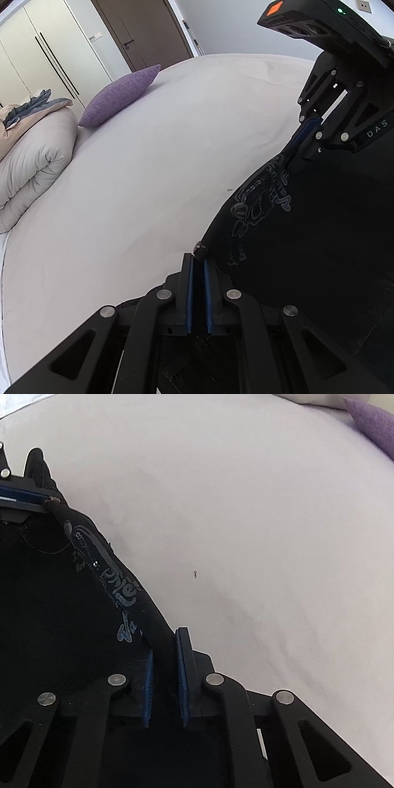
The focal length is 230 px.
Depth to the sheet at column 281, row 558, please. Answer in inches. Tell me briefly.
9.3 inches from the camera.
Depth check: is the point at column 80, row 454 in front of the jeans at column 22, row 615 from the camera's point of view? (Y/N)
N
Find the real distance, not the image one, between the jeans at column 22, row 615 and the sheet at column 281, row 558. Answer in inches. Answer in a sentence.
I'd say 10.4 inches.
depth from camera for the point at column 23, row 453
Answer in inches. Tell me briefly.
12.5 inches, roughly.
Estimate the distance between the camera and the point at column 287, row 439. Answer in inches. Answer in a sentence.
I'd estimate 13.8 inches.
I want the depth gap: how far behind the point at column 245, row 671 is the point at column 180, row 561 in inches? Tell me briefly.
Approximately 1.6 inches.
